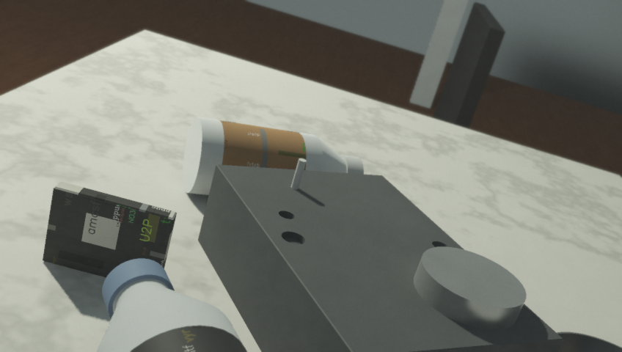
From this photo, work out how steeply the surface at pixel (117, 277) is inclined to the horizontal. 49°
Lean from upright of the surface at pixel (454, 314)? 1°
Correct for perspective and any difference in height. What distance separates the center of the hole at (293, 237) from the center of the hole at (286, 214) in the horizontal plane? 25 millimeters
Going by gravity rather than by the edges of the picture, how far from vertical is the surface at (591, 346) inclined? 26°
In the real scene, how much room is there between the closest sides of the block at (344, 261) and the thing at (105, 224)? 35 millimeters
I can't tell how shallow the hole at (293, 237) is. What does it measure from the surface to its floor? 4 millimeters
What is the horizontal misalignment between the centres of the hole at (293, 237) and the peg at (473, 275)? 90 millimeters
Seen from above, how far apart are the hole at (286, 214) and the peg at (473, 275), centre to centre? 102 millimeters
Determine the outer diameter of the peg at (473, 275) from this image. 53 millimeters
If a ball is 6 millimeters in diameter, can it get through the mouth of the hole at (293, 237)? yes
